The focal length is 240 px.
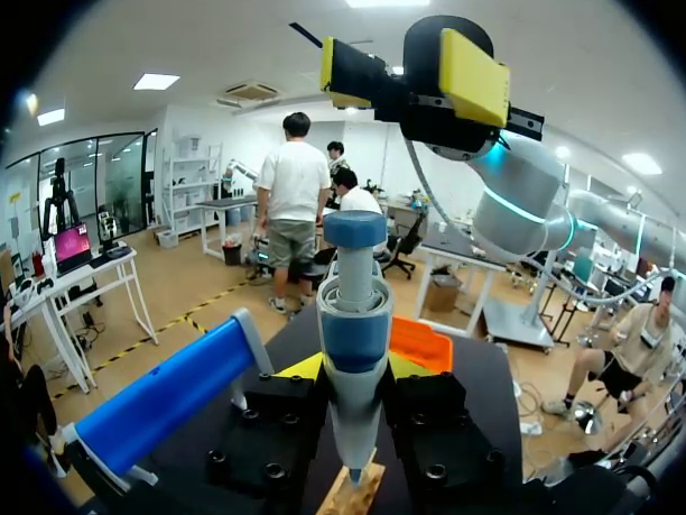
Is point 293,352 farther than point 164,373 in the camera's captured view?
Yes

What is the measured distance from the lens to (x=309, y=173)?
65.29 inches

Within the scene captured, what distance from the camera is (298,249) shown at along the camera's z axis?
1.859 metres

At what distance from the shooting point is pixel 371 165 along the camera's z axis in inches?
204.26

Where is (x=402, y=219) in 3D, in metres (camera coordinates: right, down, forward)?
(0.961, -0.617, 3.718)

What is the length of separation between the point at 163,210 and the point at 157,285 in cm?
230.6

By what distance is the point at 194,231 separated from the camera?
13.583ft

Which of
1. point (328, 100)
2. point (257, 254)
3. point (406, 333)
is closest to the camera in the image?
point (406, 333)

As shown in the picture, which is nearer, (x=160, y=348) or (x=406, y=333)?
(x=406, y=333)

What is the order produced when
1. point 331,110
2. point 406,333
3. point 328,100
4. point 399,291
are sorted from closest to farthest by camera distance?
point 406,333 → point 399,291 → point 328,100 → point 331,110

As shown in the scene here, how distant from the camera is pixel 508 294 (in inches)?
109.51

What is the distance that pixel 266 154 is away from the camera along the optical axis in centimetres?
546.4

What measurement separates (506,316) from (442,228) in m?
1.171

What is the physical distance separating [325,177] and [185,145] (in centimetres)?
352.3

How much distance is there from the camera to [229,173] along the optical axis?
7.995ft

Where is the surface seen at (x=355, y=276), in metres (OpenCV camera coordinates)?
(0.004, 0.006, 0.075)

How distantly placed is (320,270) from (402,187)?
3.929 metres

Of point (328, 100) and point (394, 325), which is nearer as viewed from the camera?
point (394, 325)

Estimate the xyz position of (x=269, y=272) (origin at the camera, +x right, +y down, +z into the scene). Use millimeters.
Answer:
(-875, 170, 2742)

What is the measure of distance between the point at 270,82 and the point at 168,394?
394.7 cm

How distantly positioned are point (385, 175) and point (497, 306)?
12.426 feet

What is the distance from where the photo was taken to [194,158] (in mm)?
3531

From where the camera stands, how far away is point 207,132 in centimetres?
381.3
